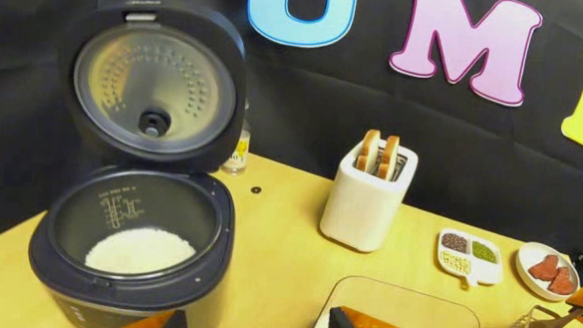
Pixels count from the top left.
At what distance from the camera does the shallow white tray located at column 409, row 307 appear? 41 cm
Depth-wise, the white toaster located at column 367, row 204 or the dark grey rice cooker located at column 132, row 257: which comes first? the dark grey rice cooker
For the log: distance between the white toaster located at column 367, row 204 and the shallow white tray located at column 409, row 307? 21 cm
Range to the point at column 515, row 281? 52 cm
